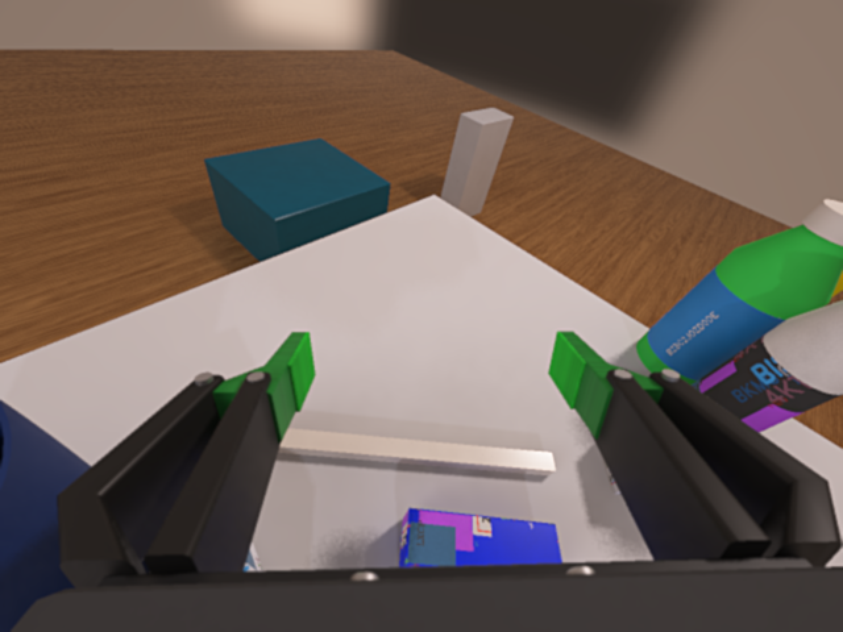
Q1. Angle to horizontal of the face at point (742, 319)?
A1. 90 degrees

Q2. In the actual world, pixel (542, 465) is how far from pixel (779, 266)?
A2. 0.187 m

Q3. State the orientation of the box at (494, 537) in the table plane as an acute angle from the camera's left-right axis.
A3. 3 degrees

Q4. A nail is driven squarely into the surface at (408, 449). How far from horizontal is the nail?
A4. 90 degrees

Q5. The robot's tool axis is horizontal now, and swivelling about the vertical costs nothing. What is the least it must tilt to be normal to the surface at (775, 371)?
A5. 0 degrees

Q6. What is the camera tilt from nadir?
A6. 44 degrees

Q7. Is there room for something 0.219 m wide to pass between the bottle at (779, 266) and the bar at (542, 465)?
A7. No

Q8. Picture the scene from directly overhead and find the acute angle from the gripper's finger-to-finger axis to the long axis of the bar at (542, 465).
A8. 2 degrees

